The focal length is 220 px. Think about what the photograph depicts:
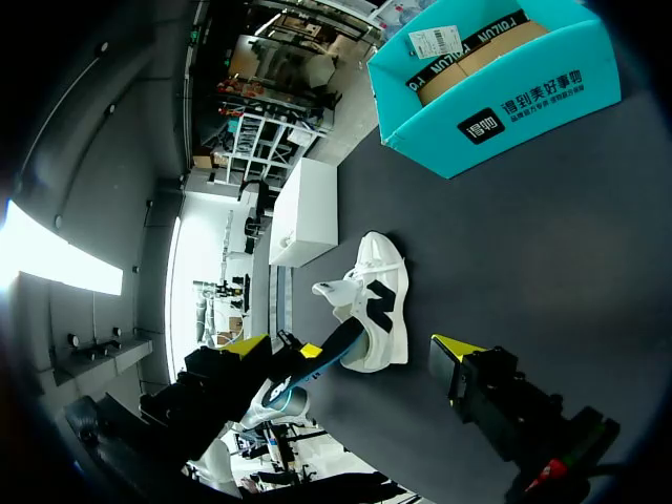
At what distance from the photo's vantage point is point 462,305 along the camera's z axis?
31.7cm

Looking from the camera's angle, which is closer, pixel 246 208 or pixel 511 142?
pixel 511 142

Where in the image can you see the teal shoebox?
(499, 88)

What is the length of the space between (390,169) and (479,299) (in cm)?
37.0

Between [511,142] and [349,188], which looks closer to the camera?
[511,142]

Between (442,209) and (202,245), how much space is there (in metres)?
5.06

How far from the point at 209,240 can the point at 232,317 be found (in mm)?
1756

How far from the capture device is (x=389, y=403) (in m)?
0.42

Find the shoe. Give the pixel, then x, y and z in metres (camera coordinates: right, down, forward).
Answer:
(377, 289), at (0.048, 0.057, 0.407)

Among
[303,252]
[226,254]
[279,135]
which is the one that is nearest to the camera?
[303,252]

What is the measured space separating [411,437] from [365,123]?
2.68 meters

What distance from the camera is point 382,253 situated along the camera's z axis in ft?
1.40

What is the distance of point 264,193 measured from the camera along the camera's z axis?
3.45 metres

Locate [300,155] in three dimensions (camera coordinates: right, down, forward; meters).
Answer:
(-0.949, -1.913, 3.720)

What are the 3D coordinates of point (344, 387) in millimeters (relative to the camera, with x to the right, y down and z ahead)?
(-20, 385, 576)

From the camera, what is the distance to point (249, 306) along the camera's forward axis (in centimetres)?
374.4

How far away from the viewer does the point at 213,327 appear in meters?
2.16

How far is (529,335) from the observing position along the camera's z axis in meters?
0.21

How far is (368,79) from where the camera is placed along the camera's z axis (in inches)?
90.57
